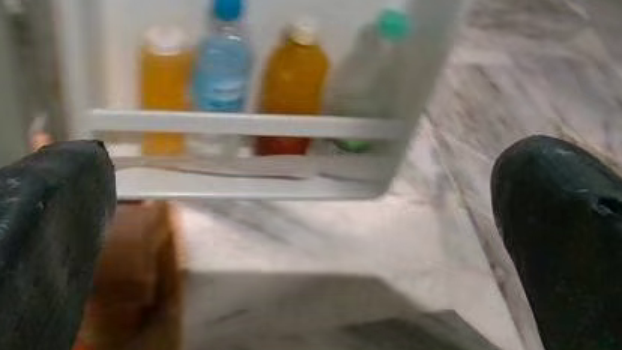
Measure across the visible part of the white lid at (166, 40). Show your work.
Physical span ≈ 3.9 cm
Endpoints: (144, 40), (187, 40)
Span in pixels = 187 − 144 = 43 px
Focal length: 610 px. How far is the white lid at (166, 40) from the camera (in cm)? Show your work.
Depth = focal length × physical span ÷ span in pixels = 610 × 3.9 ÷ 43 = 55.3 cm
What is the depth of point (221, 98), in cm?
59.8
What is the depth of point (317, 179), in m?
0.732
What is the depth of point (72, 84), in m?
0.553
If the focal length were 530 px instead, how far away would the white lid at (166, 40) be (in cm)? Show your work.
Depth = focal length × physical span ÷ span in pixels = 530 × 3.9 ÷ 43 = 48.1 cm
